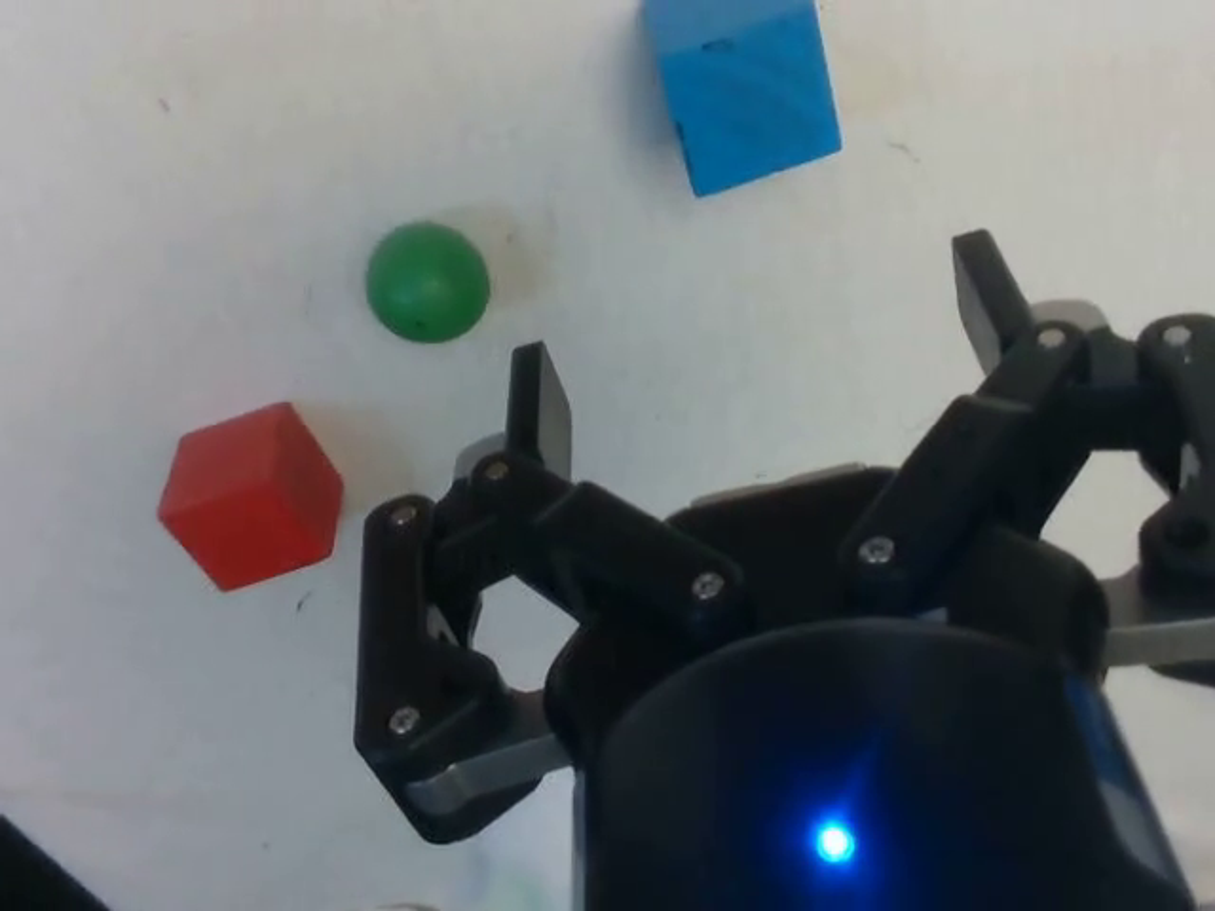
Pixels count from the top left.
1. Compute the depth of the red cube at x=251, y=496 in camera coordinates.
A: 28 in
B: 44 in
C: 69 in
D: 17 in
D
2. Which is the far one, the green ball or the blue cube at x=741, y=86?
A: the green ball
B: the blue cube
A
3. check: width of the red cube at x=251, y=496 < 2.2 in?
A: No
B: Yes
A
